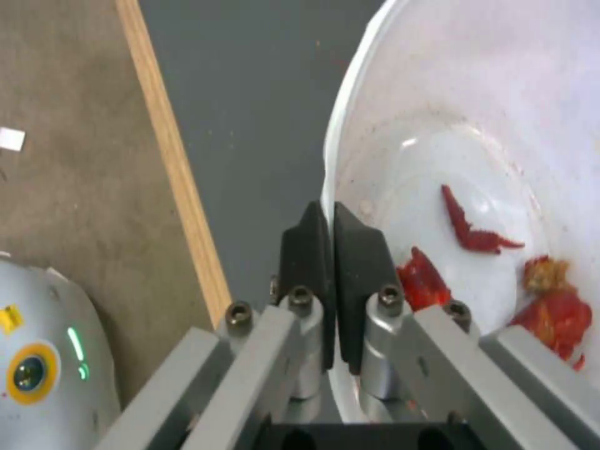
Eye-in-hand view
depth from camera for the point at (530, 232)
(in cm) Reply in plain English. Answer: It's about 20.9 cm away.
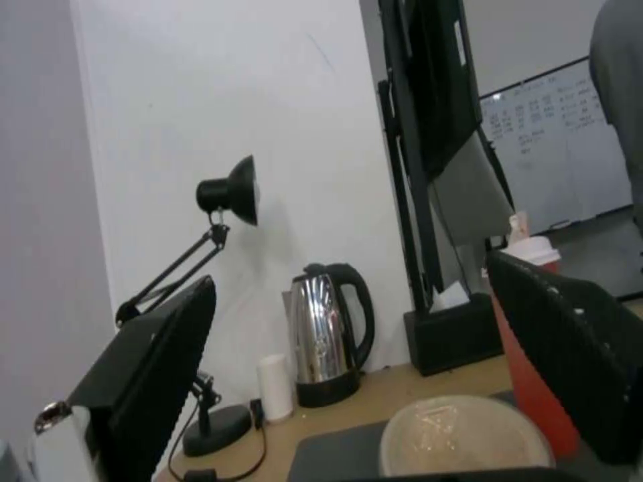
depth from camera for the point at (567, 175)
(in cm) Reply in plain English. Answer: It's about 273.1 cm away.
